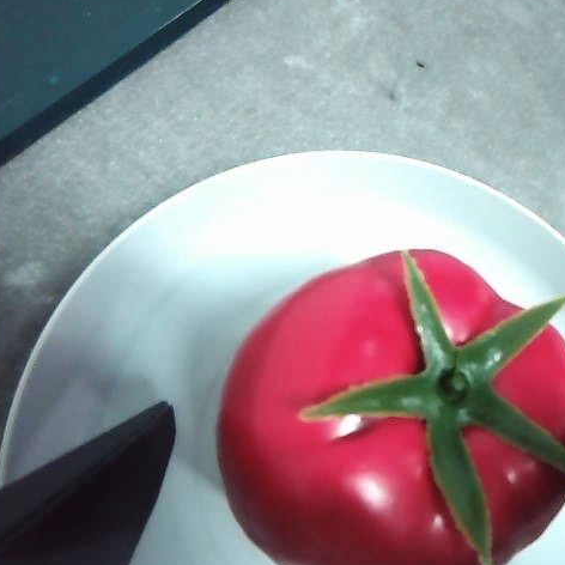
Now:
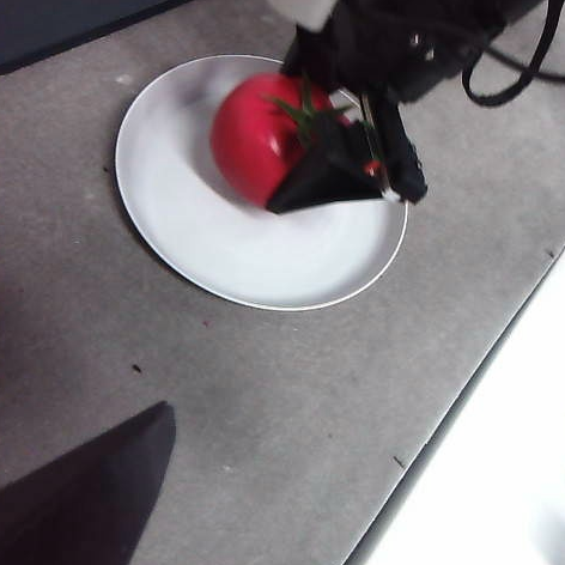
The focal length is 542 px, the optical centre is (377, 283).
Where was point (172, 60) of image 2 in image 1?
[126, 198]
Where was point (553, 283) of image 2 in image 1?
out of view
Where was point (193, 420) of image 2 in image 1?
out of view
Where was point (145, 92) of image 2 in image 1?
[59, 315]
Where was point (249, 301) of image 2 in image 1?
out of view
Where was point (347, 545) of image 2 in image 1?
out of view
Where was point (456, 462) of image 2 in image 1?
out of view
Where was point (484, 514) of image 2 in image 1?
out of view
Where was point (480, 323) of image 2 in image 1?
out of view
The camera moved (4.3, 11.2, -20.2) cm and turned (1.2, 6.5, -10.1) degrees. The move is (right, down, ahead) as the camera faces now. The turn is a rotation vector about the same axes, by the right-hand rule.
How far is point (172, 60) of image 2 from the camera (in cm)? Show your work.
Same point in image 1: (126, 198)
Lens distortion: small
Without the rotation = (126, 198) rotated by (-1.2, -6.5, 10.1) degrees = (68, 154)
Shift in x = 68 − 172 = -104 px
Pixels from centre = 68 − 377 = -309 px
Depth = (focal length × move right − pixels from centre × move ahead) / shift = (542 × 4.3 − (-309) × (-20.2)) / (-104) = (2330.6 − 6241.8) / (-104) = -3911.2 / (-104) = 37.6 cm
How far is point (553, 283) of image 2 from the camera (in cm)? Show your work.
Same point in image 1: out of view, so can't triangulate
Depth by eye ≈ 44.5 cm
